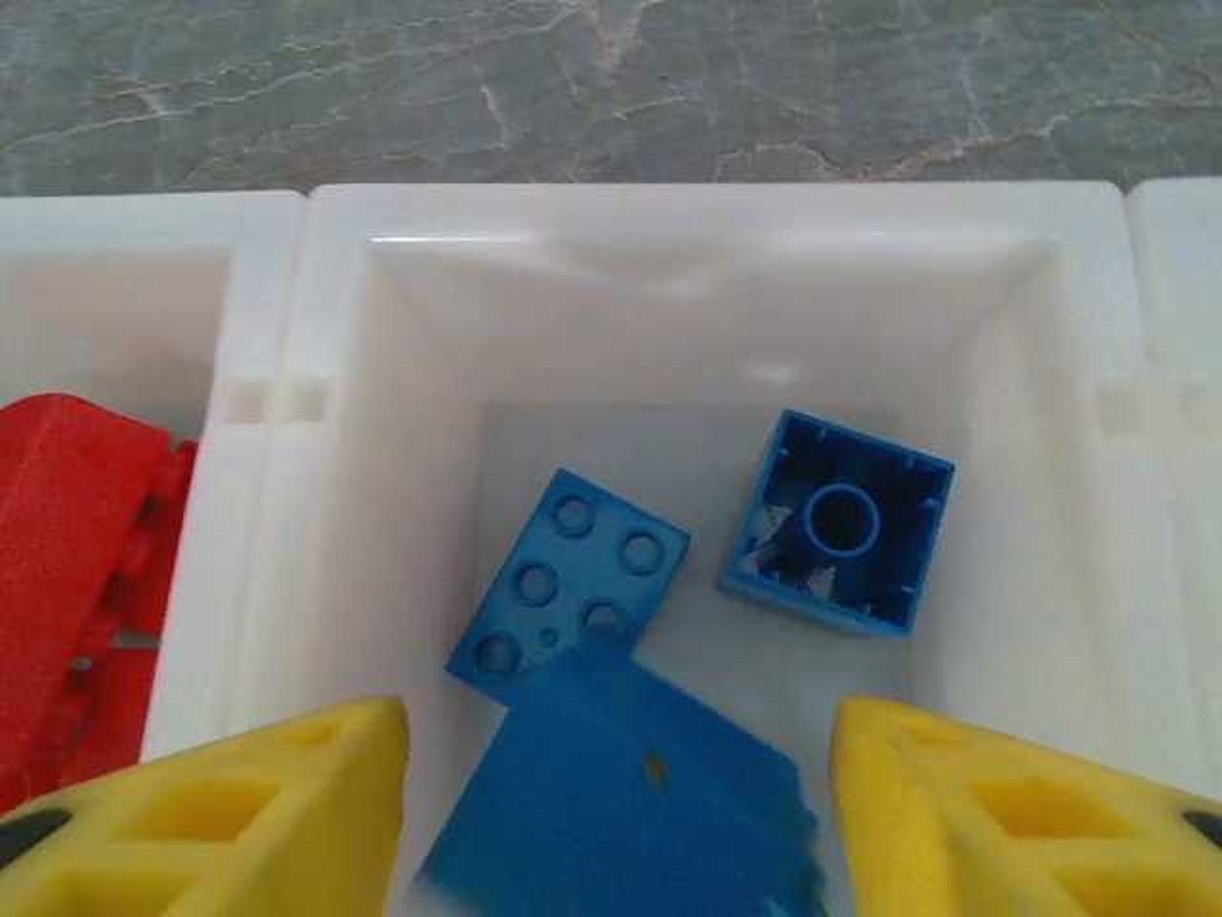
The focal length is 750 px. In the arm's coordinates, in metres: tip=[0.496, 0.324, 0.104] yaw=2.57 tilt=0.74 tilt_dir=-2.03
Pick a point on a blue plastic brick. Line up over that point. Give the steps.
Blue plastic brick: at (631, 812)
Spot straight below the gripper: (624, 731)
Offset right in the image ~ 0.001 m
Offset up in the image ~ -0.009 m
Image right, in the arm's axes = (cos(yaw), sin(yaw)) = (cos(2.57), sin(2.57)) = (-0.841, 0.541)
Image up, in the arm's axes = (-sin(yaw), cos(yaw)) = (-0.541, -0.841)
Move = offset right * image right + offset up * image up = 0.001 * (-0.841, 0.541) + (-0.009) * (-0.541, -0.841) = (0.004, 0.008) m
Goal = tip + move = (0.496, 0.324) + (0.004, 0.008) = (0.500, 0.332) m
Length of the move = sqrt(0.004**2 + 0.008**2) = 0.009 m
Already lined up (within 0.02 m)? 0.009 < 0.02, so yes
